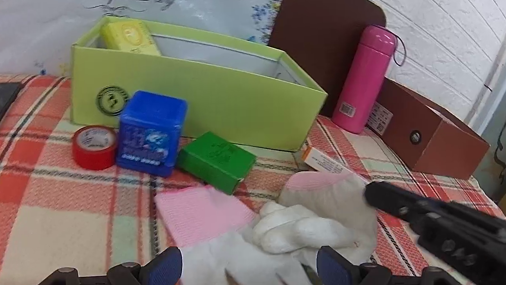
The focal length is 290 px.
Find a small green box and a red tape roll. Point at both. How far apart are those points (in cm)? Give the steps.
Small green box: pixel (218, 162), depth ≈ 26.7 cm
Red tape roll: pixel (94, 146), depth ≈ 23.2 cm
Offset across the image ≈ 10.9 cm
Depth offset = 26.7 - 23.2 = 3.5 cm
Total distance = sqrt(offset across the image^2 + depth offset^2) = sqrt(10.9^2 + 3.5^2) = 11.4 cm
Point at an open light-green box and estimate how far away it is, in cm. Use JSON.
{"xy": [214, 103], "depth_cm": 29.5}
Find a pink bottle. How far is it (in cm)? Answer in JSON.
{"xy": [367, 99], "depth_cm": 47.1}
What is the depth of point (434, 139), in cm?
42.5
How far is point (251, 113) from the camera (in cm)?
31.5
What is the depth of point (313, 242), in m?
0.20
